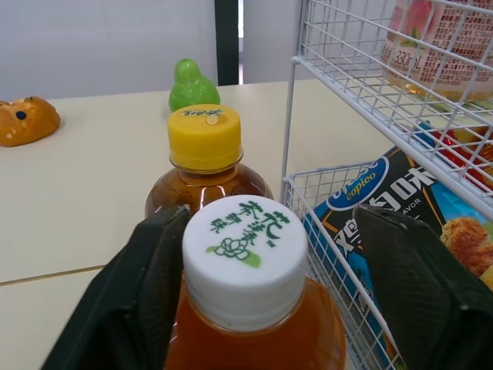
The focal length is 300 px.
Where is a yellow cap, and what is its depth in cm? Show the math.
Pixel: (204, 131)
Edges: (169, 139), (240, 135)
Apparent span = sqrt((240 - 169)^2 + (139 - 135)^2) = 71 px
True span ≈ 2.8 cm
Depth = focal length * true span / apparent span = 300 * 2.8 / 71 = 11.8 cm
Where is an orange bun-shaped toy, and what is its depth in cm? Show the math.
Pixel: (28, 119)
Edges: (25, 99), (31, 142)
Apparent span = sqrt((31 - 25)^2 + (142 - 99)^2) = 43 px
True span ≈ 5.9 cm
Depth = focal length * true span / apparent span = 300 * 5.9 / 43 = 41.2 cm
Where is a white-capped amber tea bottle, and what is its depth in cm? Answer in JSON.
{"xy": [252, 314], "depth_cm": 6.4}
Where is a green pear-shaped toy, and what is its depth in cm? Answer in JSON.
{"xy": [192, 89], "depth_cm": 42.3}
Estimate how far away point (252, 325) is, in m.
0.066
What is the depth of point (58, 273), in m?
0.241
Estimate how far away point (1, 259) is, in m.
0.251
